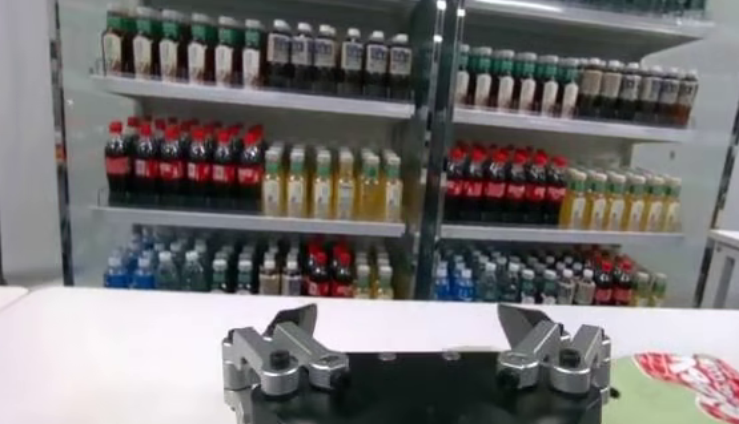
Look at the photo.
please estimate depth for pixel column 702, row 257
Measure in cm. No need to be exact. Pixel column 702, row 257 sits about 140 centimetres away.
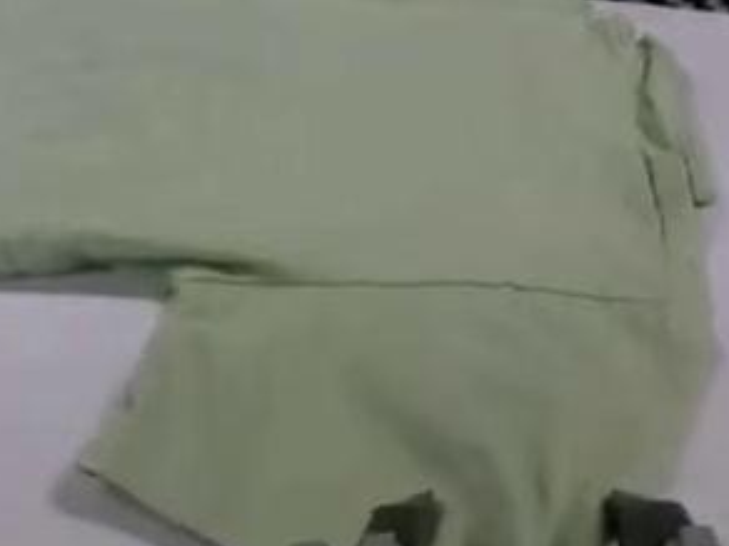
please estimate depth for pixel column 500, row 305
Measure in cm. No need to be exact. Pixel column 500, row 305 sits about 31 centimetres away.
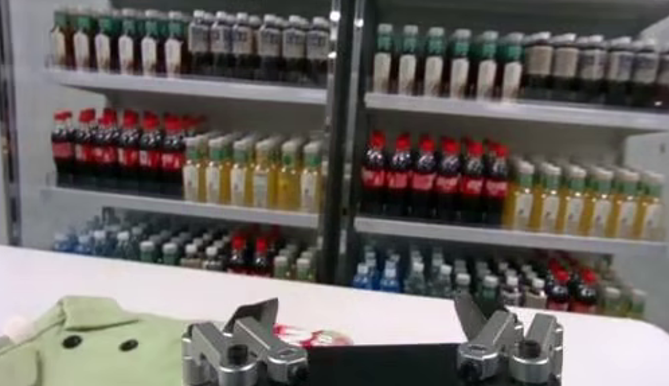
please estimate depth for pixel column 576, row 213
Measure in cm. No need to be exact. Pixel column 576, row 213 sits about 122 centimetres away.
